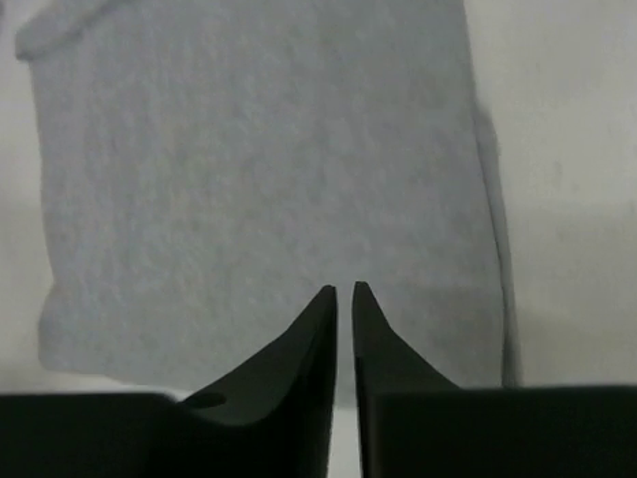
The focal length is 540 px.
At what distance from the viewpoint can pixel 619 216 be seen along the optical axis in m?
0.166

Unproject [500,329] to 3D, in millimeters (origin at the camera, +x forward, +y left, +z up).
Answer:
(196, -68, -34)

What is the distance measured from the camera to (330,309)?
12.8 centimetres

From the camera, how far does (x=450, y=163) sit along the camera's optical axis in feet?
0.672

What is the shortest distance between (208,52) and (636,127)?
22.2 cm

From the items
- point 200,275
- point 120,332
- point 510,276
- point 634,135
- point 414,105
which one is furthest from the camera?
point 120,332

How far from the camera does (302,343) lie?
0.335 ft

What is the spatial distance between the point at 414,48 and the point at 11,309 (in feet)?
1.503

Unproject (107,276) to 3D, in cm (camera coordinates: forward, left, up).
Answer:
(38.8, 14.7, -2.6)

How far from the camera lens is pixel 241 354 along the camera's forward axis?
0.295 meters

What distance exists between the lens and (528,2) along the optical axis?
180 millimetres

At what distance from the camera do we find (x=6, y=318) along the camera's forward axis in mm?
523

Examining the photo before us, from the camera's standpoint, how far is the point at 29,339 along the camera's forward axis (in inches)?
19.28

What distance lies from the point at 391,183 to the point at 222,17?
0.142 m

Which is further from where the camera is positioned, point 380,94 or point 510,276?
point 380,94

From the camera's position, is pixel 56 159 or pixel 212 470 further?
pixel 56 159

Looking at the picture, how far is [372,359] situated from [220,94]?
23.3cm

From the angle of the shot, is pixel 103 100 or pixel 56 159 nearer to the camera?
pixel 103 100

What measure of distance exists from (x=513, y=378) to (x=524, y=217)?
6.0 cm

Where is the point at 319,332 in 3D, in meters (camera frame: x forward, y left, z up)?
(0.109, 0.000, -0.019)

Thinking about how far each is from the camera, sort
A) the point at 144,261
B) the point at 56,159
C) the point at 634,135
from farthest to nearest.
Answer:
1. the point at 56,159
2. the point at 144,261
3. the point at 634,135

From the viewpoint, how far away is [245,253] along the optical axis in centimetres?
28.8

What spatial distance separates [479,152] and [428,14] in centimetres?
5.9
